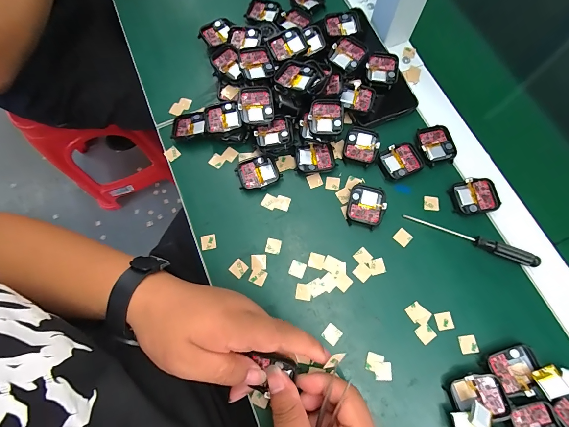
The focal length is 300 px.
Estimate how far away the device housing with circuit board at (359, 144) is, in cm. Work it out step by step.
Edges: (344, 140), (378, 152)
Physical size ~ 4.2 cm
Apparent size = sqrt((378 - 344)**2 + (152 - 140)**2) = 36 px
Distance from the camera = focal length * physical size / apparent size = 300 * 4.2 / 36 = 35.0 cm
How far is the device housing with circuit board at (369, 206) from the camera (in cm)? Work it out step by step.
Edges: (379, 189), (370, 229)
Physical size ~ 4.4 cm
Apparent size = sqrt((379 - 370)**2 + (229 - 189)**2) = 41 px
Distance from the camera = focal length * physical size / apparent size = 300 * 4.4 / 41 = 32.2 cm
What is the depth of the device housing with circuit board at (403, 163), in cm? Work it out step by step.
Edges: (381, 170), (416, 152)
Physical size ~ 4.4 cm
Apparent size = sqrt((416 - 381)**2 + (170 - 152)**2) = 39 px
Distance from the camera = focal length * physical size / apparent size = 300 * 4.4 / 39 = 33.8 cm
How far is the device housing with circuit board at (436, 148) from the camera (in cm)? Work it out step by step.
Edges: (423, 128), (432, 166)
Physical size ~ 4.4 cm
Apparent size = sqrt((432 - 423)**2 + (166 - 128)**2) = 39 px
Distance from the camera = focal length * physical size / apparent size = 300 * 4.4 / 39 = 33.8 cm
